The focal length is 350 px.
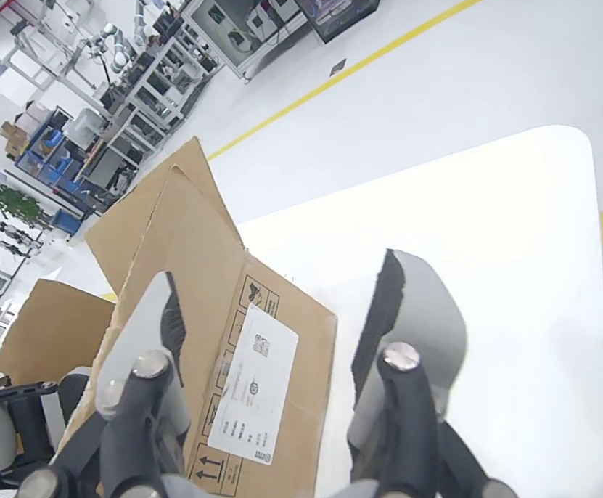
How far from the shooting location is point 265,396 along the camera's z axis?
0.30 m

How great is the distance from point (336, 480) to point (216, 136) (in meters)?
3.57

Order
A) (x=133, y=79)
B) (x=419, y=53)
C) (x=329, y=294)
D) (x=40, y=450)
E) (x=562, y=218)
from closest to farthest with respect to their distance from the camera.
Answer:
(x=40, y=450), (x=562, y=218), (x=329, y=294), (x=419, y=53), (x=133, y=79)

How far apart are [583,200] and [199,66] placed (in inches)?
223.73

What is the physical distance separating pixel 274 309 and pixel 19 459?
22.0cm

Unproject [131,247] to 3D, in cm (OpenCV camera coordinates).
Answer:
(-22.9, -0.1, 45.6)

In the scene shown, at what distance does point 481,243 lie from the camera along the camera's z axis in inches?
14.27

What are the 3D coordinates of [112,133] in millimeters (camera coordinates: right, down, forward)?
(-2778, -1678, 5061)

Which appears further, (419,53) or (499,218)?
(419,53)

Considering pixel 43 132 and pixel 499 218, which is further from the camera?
pixel 43 132

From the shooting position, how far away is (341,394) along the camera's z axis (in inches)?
14.57

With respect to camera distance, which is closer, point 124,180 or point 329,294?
point 329,294

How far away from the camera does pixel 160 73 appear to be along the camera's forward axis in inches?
192.89

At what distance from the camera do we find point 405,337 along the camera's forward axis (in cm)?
8.7

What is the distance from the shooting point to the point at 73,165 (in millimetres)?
5151

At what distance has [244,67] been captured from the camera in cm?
356.9

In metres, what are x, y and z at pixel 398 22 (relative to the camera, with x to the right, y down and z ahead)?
(0.577, -1.353, 2.202)

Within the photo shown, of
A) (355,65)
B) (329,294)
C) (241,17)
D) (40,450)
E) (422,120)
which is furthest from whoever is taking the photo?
(241,17)

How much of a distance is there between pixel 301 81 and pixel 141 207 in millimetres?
2625

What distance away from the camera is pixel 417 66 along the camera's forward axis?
71.73 inches

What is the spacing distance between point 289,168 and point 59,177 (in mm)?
4705

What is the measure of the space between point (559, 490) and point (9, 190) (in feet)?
22.49

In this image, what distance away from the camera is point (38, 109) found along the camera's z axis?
4963 millimetres
